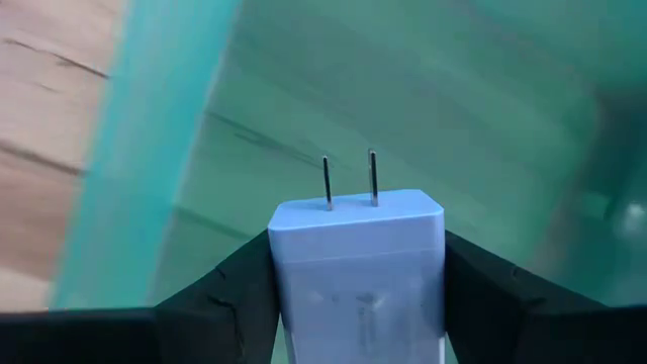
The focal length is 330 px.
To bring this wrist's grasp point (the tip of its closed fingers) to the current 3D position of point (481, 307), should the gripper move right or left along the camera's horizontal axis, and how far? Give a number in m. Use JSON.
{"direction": "right", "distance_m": 0.024}

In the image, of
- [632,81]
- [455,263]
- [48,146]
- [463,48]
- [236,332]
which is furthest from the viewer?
[632,81]

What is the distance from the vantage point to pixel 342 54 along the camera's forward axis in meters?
0.121

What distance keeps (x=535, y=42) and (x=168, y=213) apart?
0.162 metres

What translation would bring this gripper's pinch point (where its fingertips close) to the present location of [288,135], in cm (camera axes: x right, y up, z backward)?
(-2.6, 3.6, -1.4)

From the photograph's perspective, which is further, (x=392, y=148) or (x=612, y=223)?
(x=612, y=223)

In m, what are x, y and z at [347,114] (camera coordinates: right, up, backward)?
(0.007, 0.026, -0.126)

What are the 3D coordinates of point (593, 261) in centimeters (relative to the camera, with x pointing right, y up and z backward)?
(13.9, -4.2, -17.1)

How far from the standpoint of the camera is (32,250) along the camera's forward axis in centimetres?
11.2

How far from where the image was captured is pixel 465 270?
0.079 metres

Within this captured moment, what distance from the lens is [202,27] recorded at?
10.8 cm

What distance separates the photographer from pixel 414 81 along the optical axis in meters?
0.129

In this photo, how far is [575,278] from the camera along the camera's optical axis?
6.74 inches

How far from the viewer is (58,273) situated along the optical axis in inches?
4.57

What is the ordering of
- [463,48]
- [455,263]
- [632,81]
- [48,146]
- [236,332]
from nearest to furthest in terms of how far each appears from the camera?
[236,332], [455,263], [48,146], [463,48], [632,81]

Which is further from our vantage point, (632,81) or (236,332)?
(632,81)

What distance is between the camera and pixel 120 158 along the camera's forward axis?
112 millimetres

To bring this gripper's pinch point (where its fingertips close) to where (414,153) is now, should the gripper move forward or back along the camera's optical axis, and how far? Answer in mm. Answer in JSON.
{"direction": "forward", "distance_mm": 26}

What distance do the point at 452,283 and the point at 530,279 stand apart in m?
0.020

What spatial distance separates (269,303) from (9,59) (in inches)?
4.26

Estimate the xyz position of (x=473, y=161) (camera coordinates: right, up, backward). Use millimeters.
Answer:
(62, 9, -142)

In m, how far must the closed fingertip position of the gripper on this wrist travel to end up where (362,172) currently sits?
0.033

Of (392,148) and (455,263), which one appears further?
(392,148)

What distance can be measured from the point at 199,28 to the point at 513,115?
0.129 m

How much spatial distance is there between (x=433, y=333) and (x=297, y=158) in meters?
0.075

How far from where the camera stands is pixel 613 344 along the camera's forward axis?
0.144ft
